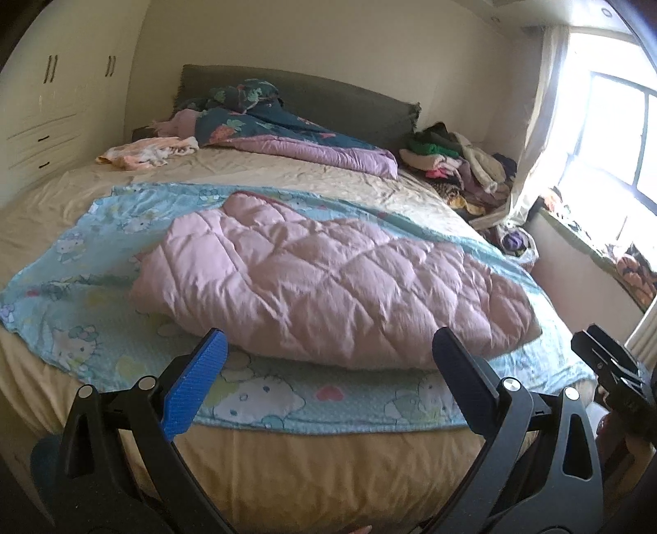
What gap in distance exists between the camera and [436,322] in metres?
0.27

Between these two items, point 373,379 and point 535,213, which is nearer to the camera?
point 373,379

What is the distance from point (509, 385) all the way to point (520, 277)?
0.84 m

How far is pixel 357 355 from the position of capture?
0.24 meters

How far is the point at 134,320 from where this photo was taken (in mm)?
241

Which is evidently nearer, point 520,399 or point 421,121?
point 520,399

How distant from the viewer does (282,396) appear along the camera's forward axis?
0.24 meters

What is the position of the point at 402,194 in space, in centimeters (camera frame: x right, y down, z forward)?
(36.0, -32.7, 115.4)

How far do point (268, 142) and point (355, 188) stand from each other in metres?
0.56

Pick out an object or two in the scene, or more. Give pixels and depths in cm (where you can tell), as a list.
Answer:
- pink quilted jacket (329, 284): 25.9 cm
- bed (288, 464): 18.1 cm
- blue cartoon-print sheet (82, 329)

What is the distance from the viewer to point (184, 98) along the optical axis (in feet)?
5.02

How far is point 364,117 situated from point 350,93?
9.84 inches

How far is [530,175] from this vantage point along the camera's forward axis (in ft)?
4.56

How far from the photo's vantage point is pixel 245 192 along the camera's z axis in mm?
430

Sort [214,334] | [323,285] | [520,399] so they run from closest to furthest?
[520,399]
[214,334]
[323,285]

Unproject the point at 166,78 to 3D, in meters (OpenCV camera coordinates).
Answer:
(-1.531, -1.738, 1.547)

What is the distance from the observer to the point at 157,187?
22.27 inches

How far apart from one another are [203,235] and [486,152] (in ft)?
9.15
